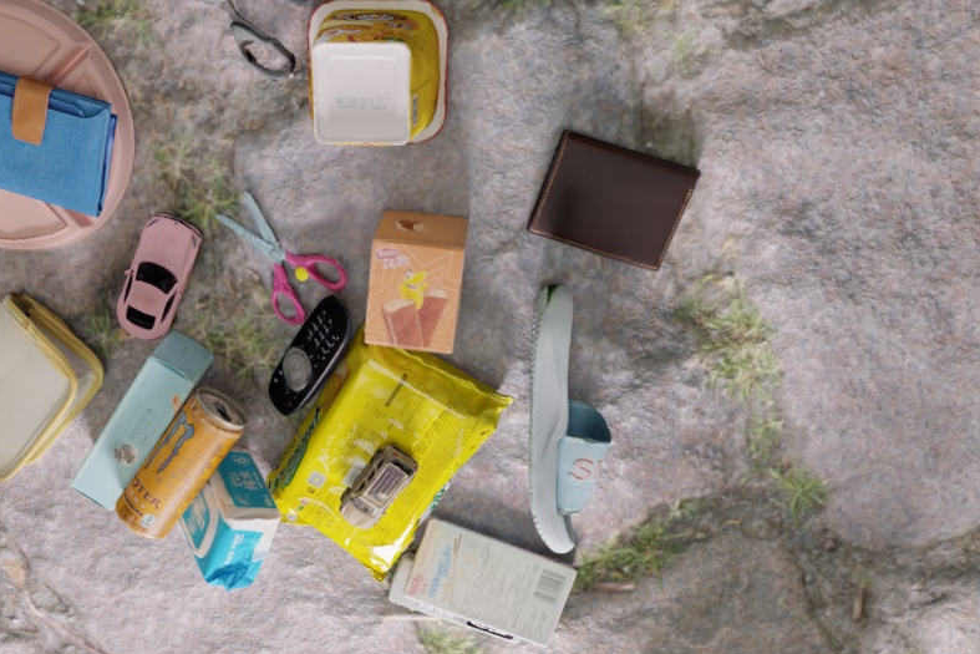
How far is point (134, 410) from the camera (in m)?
1.073
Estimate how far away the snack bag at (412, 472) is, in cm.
108.9
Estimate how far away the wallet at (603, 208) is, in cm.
97.8
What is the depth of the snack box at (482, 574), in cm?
114.4
